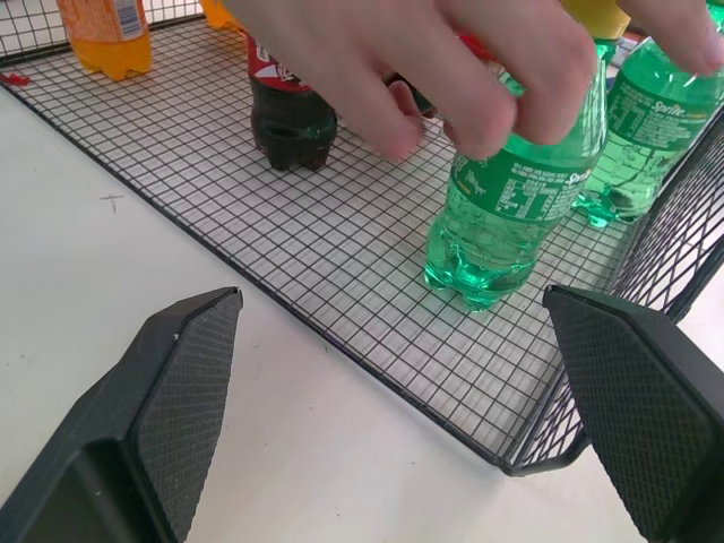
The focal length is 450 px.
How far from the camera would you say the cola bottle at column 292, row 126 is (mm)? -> 294 mm
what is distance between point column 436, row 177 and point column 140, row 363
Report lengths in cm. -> 31.8 cm
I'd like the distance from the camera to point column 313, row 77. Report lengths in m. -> 0.137 m
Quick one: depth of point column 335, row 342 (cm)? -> 24.0 cm
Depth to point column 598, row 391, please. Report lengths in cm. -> 8.1 cm
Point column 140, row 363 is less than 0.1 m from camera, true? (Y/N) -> Y
